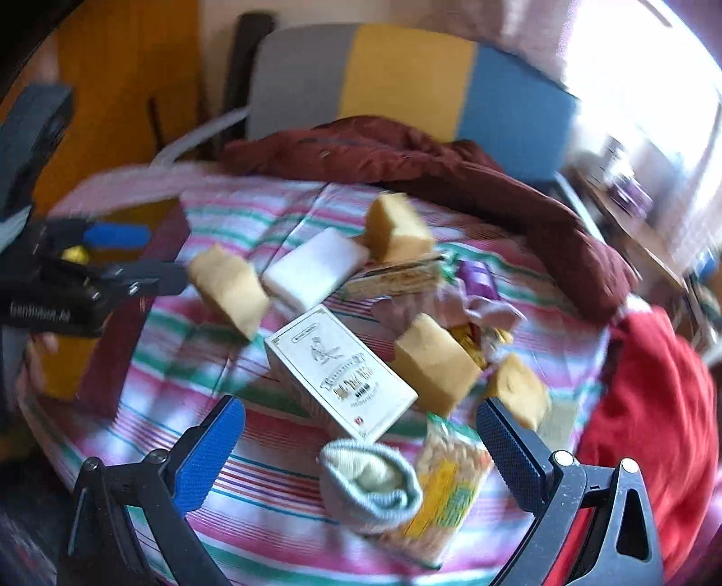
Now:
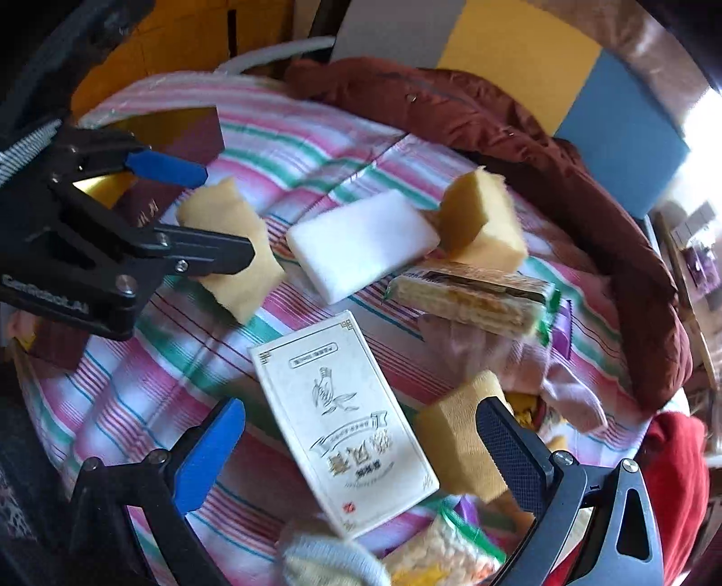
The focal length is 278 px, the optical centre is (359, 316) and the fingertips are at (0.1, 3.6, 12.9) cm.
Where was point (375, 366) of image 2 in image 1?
[345, 330]
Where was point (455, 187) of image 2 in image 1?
[370, 212]
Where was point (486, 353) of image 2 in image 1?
[418, 306]
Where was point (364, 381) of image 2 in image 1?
[341, 339]
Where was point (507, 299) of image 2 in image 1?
[418, 266]
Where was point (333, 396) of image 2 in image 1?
[325, 352]
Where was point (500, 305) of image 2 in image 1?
[415, 272]
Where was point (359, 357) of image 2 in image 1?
[334, 326]
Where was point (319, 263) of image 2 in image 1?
[290, 288]
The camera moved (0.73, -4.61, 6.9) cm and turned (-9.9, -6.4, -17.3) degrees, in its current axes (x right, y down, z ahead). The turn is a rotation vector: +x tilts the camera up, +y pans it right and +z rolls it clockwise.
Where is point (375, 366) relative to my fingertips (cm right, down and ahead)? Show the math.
In image 1: (345, 330)
Lens distortion: small
Without the rotation = (345, 330) rotated by (9.9, 6.4, 17.3) degrees = (379, 282)
Parallax in y = 282 - 366 = -84 px
Pixels from centre = 282 - 316 = -34 px
Depth = (focal length * move down - pixels from centre * move ahead) / parallax = (278 * (-4.61) - (-34) * 6.9) / (-84) = (-1281.58 - (-234.6)) / (-84) = -1046.98 / (-84) = 12.5 cm
Right of the camera = (x - centre x) * depth / focal length = (375 - 359) * 12.5 / 278 = 0.7 cm
Down from the camera = (y - centre y) * depth / focal length = (366 - 316) * 12.5 / 278 = 2.2 cm
Offset = (right, down, depth) - fingertips = (0.7, 2.2, 12.5) - (0.1, 3.6, 12.9) = (0.6, -1.4, -0.4) cm
Would closing now pinch that exact spot? maybe
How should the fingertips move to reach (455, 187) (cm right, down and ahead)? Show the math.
In image 1: (370, 212)
Lens distortion: too large to triangulate
Estimated depth ≈ 19.6 cm
Right of the camera ≈ 7.7 cm
Down from the camera ≈ -10.3 cm
Offset = (right, down, depth) - fingertips = (7.7, -10.3, 19.6) - (0.1, 3.6, 12.9) = (7.6, -13.9, 6.7) cm
Would closing now pinch that exact spot? no
